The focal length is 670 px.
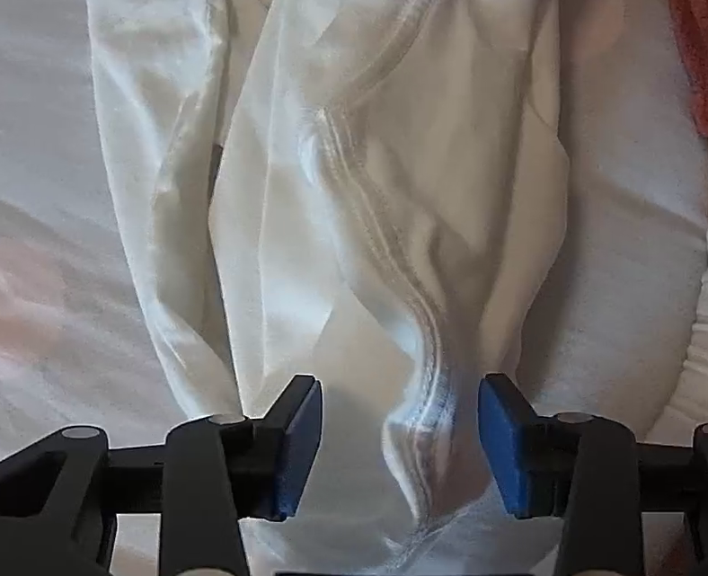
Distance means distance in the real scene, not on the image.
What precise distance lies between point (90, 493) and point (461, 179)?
0.132 m

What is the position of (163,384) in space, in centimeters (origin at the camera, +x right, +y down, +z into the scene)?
(-7.6, 3.9, 25.9)

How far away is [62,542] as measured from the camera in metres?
0.065

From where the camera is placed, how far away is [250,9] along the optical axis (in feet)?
0.873

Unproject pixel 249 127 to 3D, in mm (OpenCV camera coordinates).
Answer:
(-36, -54, 223)

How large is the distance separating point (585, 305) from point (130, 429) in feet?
0.617

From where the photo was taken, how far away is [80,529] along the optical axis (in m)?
0.071

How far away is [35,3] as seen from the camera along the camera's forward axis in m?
0.310

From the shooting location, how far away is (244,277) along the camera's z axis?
0.212 m

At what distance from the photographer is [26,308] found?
275 mm

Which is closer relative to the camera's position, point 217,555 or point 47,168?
point 217,555

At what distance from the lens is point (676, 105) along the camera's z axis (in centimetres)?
25.9

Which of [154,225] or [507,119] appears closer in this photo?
[507,119]

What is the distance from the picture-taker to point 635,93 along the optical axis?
261mm

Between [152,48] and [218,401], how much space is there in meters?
0.147

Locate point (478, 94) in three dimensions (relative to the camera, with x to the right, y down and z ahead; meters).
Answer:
(0.037, -0.057, 0.191)

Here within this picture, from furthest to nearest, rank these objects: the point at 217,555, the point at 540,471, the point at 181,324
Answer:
1. the point at 181,324
2. the point at 540,471
3. the point at 217,555

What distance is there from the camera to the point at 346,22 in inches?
7.49

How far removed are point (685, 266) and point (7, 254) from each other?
0.983ft

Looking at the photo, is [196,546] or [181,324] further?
[181,324]

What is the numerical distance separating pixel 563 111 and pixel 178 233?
164 mm

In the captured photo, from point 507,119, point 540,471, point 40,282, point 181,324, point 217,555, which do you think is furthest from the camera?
point 40,282

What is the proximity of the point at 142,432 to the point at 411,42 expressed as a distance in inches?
7.05
